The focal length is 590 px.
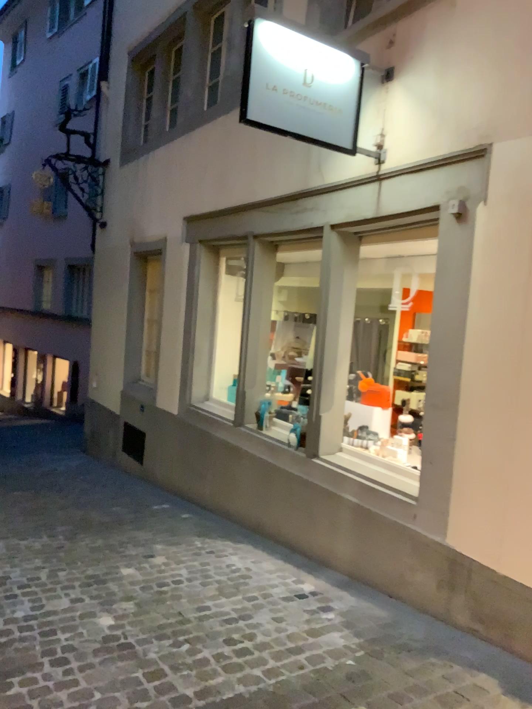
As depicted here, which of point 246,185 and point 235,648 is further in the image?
point 246,185

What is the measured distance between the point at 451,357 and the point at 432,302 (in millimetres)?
351

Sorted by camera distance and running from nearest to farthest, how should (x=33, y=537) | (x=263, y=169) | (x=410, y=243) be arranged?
(x=410, y=243)
(x=33, y=537)
(x=263, y=169)

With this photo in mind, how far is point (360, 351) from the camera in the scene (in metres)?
4.33

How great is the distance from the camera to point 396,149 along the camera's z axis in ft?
11.7

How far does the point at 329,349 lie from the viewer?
4.23 m

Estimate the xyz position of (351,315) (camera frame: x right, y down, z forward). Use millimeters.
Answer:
(632, -225, 4293)

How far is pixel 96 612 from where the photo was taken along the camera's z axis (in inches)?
123

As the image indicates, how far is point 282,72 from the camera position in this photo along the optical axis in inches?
127

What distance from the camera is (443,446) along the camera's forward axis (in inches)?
127

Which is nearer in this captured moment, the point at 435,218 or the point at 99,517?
the point at 435,218

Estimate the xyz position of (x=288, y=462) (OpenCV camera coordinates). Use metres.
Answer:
(0.18, 0.88, 4.48)

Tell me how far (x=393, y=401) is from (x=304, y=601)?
2015mm

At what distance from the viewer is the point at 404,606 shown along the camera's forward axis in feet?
10.9

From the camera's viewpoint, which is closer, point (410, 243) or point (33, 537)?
point (410, 243)

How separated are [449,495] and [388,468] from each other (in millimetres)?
760

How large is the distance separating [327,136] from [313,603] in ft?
8.76

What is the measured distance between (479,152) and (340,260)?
1346 mm

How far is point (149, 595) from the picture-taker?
11.0 feet

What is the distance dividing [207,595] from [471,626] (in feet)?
4.68

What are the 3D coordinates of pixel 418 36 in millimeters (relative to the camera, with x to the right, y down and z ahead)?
(896, -1815, 3449)

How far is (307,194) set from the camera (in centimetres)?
436

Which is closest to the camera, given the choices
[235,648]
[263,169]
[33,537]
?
[235,648]
